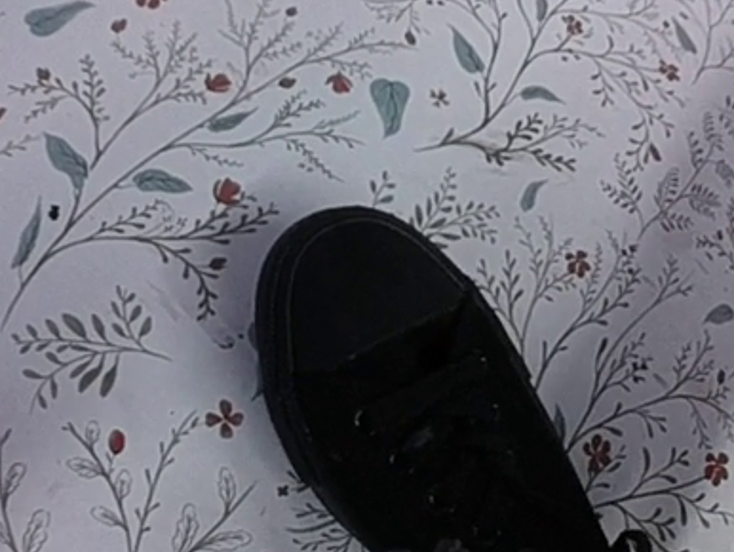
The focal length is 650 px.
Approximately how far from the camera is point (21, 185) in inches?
8.83

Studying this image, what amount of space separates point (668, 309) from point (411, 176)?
0.144 meters

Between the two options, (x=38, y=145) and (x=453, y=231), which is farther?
(x=453, y=231)

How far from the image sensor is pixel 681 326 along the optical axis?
0.296 metres

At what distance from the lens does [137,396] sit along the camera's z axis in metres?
0.212

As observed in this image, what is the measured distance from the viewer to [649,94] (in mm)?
356

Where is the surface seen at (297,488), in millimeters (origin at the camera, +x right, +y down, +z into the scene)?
(-25, 73, 217)

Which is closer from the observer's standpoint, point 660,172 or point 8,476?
point 8,476

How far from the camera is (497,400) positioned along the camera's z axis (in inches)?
8.16

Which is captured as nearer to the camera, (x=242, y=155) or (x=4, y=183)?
(x=4, y=183)

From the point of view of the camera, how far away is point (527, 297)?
274 millimetres

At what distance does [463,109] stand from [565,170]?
0.060m

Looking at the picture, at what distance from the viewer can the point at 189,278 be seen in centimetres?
23.3

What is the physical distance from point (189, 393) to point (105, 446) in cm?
3.5

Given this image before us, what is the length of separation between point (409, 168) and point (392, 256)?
0.081 m

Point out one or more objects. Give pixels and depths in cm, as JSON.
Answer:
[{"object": "floral tablecloth", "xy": [113, 84], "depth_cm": 25.1}]

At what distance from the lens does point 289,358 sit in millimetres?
196

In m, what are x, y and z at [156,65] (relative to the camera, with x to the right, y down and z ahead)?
(-0.092, -0.089, 0.261)
